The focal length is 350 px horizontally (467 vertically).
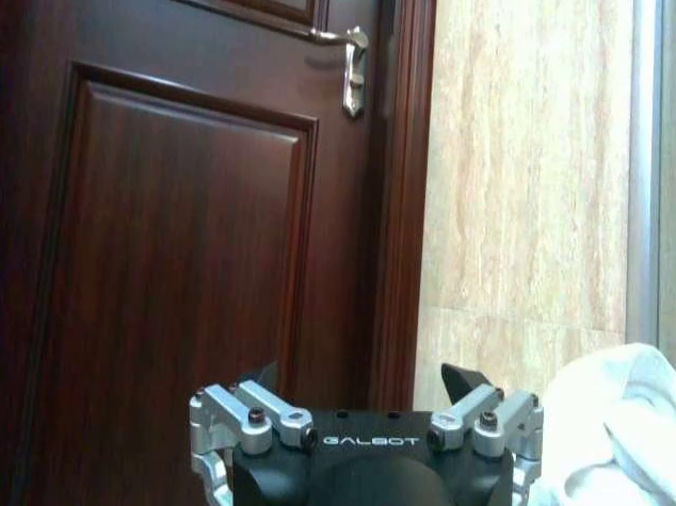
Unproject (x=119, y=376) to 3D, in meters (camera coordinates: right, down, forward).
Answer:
(-0.372, 0.158, 0.594)

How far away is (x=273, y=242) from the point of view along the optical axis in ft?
2.179

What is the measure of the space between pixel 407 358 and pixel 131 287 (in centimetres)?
48.3

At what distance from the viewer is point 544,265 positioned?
2.231 feet

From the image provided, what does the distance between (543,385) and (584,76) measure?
1.643ft

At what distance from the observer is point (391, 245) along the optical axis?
1.969 feet

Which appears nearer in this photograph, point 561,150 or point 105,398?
point 105,398

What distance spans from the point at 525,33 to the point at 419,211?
0.386 metres

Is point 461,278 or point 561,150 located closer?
point 461,278

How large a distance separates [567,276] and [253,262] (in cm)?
62.2

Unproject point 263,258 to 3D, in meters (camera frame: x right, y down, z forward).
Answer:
(-0.139, 0.008, 0.659)

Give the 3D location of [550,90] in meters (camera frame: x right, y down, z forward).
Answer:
(0.441, -0.254, 0.716)

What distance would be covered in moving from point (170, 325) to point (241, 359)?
13.2 cm

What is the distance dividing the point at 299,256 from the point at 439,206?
0.897 ft

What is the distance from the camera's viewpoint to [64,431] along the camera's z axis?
572 millimetres

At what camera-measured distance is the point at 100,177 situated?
601 millimetres

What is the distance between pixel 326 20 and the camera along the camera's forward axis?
0.716 m

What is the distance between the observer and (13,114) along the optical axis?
57.6 cm

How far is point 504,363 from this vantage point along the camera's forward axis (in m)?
0.642

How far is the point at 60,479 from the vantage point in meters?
0.569
